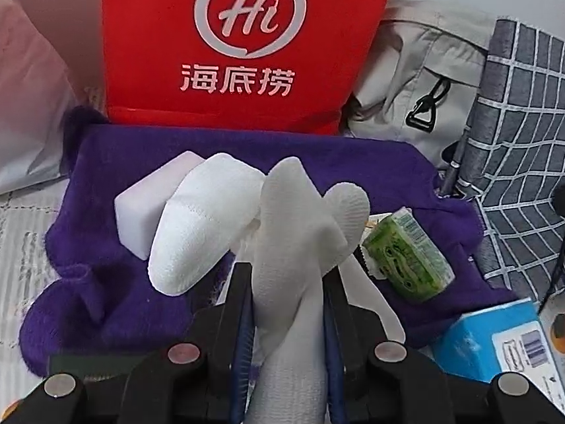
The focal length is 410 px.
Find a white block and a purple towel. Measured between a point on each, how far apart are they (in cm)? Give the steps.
White block: pixel (138, 207), depth ≈ 26.7 cm
Purple towel: pixel (101, 305), depth ≈ 24.5 cm
Gap across the image ≈ 7.0 cm
Depth gap = 26.7 - 24.5 = 2.2 cm
Total distance = sqrt(gap across the image^2 + depth gap^2) = sqrt(7.0^2 + 2.2^2) = 7.3 cm
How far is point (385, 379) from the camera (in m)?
0.071
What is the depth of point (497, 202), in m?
0.431
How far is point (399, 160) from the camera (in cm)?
40.9
